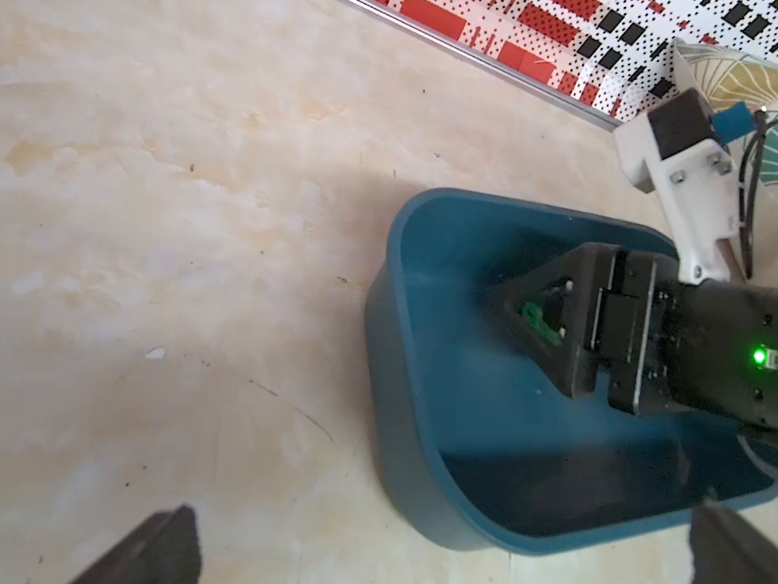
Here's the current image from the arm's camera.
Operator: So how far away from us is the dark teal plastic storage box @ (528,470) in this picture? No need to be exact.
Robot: 29 cm
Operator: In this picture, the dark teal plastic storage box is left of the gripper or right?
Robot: right
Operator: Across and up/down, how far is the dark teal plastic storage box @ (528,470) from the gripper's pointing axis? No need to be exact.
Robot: right 5 cm / down 15 cm
